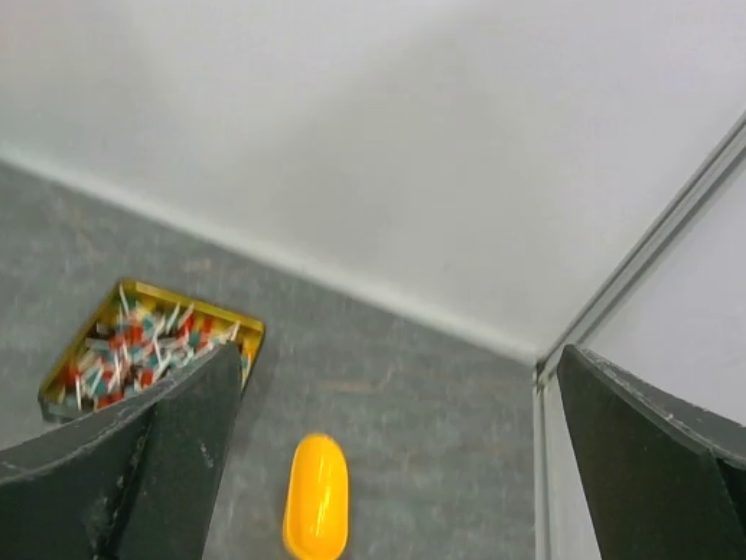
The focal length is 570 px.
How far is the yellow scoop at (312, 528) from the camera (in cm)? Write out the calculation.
Real size ≈ 5.8 cm
Edges: (283, 528), (346, 530)
Size in pixels = √((346 − 283)² + (530 − 528)²) = 63 px
Distance = focal length × real size / size in pixels = 570 × 5.8 / 63 = 52.5 cm
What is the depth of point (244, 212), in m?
0.779
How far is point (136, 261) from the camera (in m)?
0.713
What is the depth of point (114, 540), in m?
0.086
